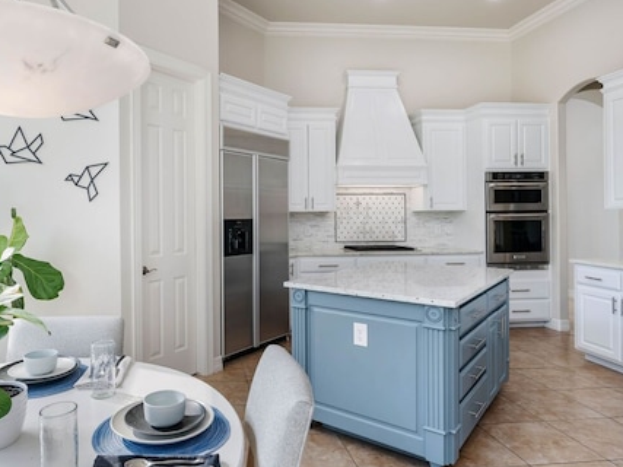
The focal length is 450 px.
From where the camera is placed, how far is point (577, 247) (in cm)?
697

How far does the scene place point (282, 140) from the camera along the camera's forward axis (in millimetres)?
4424

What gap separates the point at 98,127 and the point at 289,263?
2.41 metres

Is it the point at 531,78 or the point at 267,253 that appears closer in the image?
the point at 267,253

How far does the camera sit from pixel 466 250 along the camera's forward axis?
5.13 m

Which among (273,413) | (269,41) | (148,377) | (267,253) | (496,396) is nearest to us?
(273,413)

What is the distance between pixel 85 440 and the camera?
1.17 meters

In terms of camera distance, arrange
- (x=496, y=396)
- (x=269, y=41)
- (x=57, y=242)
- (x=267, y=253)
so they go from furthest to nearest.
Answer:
1. (x=269, y=41)
2. (x=267, y=253)
3. (x=496, y=396)
4. (x=57, y=242)

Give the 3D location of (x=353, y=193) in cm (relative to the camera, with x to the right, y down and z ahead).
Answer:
(47, -49, 541)

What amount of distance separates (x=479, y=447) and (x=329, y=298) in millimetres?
1167

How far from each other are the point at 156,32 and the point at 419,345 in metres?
2.59

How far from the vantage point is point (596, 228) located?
690cm

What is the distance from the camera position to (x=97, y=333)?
1946 millimetres

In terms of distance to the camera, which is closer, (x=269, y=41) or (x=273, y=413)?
(x=273, y=413)

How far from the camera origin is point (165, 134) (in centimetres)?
318

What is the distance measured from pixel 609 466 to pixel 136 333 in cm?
272

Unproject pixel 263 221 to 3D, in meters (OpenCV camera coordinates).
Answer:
(-0.46, -0.12, 4.14)

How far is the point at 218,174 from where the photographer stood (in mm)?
3562

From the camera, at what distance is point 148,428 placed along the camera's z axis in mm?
1212

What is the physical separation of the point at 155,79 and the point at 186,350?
2046 mm

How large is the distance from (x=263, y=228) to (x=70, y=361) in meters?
2.58

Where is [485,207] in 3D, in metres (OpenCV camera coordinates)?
(1.81, -0.29, 5.10)
